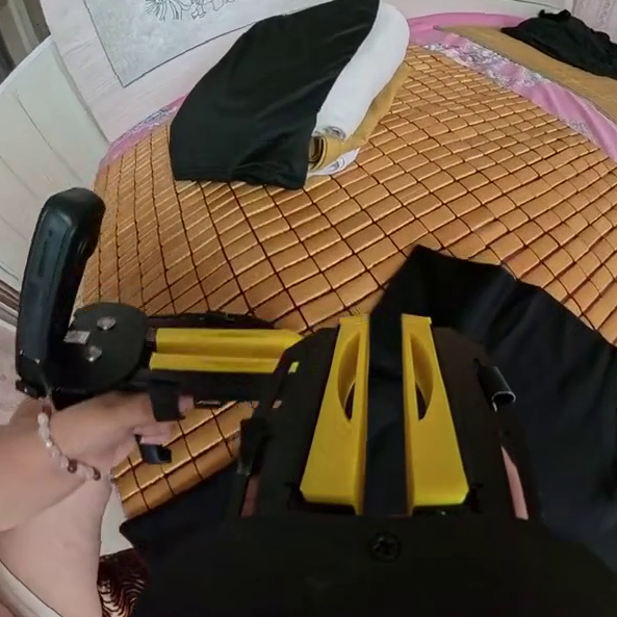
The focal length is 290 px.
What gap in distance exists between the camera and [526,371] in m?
0.22

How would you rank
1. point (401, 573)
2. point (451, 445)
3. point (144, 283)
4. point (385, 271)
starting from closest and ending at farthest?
point (401, 573), point (451, 445), point (385, 271), point (144, 283)

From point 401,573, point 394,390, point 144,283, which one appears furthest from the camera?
point 144,283

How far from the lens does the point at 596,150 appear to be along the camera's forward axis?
1.029ft

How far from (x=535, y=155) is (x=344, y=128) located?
0.31 meters

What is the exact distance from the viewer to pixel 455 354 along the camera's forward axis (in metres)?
0.09

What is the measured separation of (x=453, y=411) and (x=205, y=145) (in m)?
0.45

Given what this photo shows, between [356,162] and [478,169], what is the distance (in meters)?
0.18

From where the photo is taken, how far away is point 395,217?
334 mm

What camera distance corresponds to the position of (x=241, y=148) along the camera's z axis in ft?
1.14

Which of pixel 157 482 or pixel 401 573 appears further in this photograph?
pixel 157 482

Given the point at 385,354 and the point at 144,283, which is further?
the point at 144,283

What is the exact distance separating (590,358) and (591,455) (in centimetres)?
10.4

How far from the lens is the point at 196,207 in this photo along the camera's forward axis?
17.09 inches

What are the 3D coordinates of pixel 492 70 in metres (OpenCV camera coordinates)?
(0.411, -0.618, 0.488)

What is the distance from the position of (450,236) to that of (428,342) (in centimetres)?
26.5

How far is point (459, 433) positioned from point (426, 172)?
0.39m

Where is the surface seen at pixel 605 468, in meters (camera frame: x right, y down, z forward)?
(0.282, 0.165, 0.157)

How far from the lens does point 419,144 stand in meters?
0.39

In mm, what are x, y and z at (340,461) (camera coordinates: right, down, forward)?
(6, 36, 63)

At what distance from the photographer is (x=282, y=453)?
0.07 metres

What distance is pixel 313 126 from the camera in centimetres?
31.6

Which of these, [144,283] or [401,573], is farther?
[144,283]
